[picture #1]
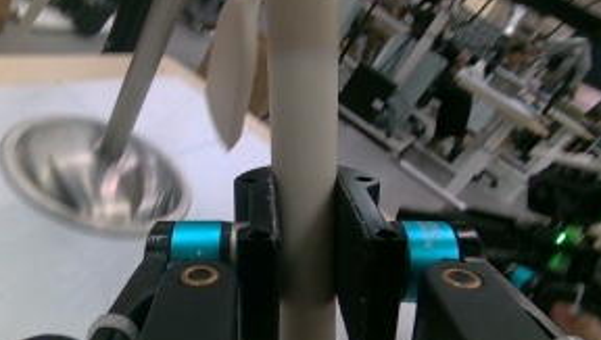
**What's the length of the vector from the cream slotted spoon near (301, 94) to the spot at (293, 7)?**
1.7 cm

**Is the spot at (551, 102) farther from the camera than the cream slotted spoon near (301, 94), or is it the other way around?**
the spot at (551, 102)

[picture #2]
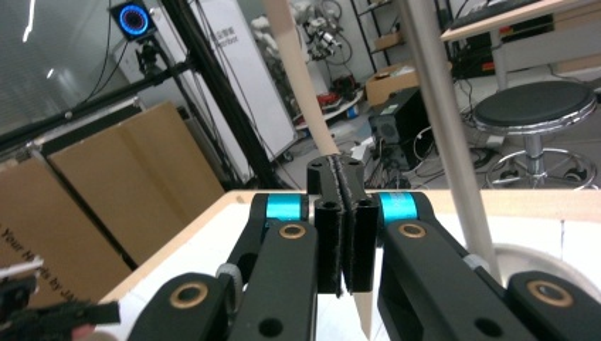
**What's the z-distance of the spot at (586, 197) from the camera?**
32.5 cm

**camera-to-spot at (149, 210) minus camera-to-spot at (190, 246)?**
125.1 cm

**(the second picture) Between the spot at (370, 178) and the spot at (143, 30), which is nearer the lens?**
the spot at (143, 30)

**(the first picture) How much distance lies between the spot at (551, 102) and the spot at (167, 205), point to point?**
408.6 cm

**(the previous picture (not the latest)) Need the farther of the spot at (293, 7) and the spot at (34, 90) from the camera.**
the spot at (34, 90)

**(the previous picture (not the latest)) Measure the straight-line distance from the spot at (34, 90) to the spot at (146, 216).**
17.5 cm

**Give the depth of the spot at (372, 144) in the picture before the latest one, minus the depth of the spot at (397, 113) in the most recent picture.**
152.5 cm

